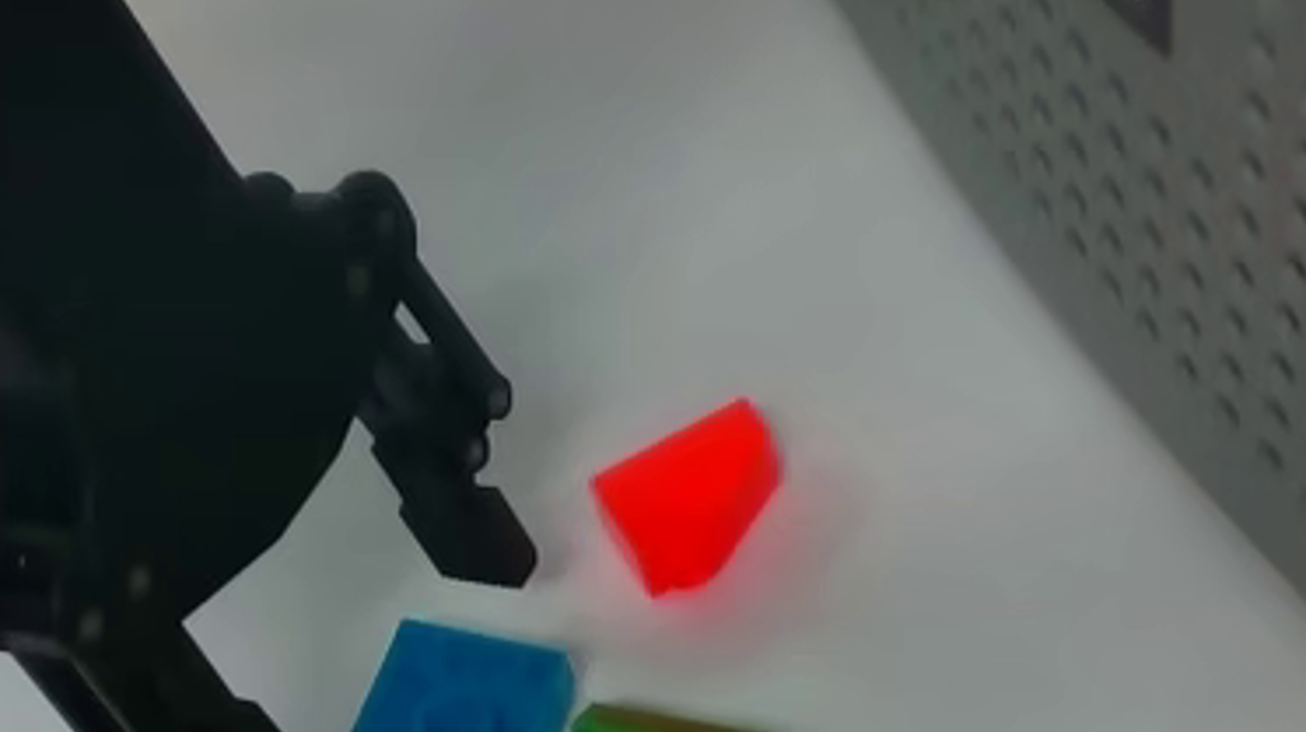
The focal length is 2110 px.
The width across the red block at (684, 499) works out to 31 mm.
